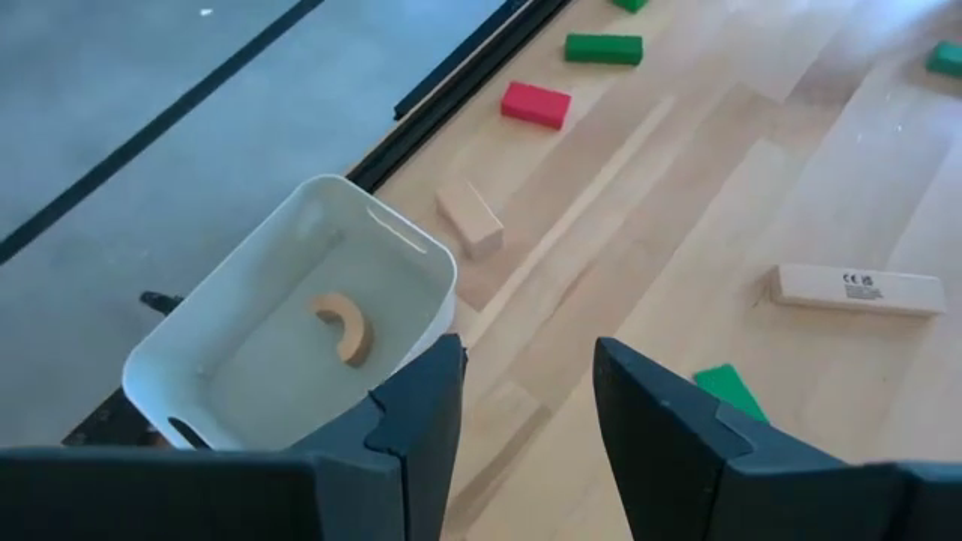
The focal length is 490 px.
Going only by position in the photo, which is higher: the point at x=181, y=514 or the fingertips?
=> The fingertips are higher in the photo.
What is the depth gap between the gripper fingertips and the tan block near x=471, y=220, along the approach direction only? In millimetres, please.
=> Approx. 291 mm.
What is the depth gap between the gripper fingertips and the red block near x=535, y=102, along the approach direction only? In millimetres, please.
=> Approx. 389 mm.
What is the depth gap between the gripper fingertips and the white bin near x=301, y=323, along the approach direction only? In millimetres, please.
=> Approx. 259 mm.
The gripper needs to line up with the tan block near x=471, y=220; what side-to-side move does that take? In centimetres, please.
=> 2.3 cm to the left.
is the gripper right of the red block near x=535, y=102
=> No
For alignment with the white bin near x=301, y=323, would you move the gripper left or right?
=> Going by the photo, left.
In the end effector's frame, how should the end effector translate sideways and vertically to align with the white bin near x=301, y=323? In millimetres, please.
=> The in-plane displacement from the gripper axis to the white bin near x=301, y=323 amounts to 160 mm to the left and 115 mm down.
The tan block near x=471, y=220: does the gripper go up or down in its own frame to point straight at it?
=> In gripper coordinates, the vertical direction toward the tan block near x=471, y=220 is down.
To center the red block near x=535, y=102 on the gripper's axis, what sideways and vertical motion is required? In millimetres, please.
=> Move the gripper 36 mm to the right and 53 mm up.
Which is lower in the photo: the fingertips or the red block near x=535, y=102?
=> The fingertips are lower in the photo.
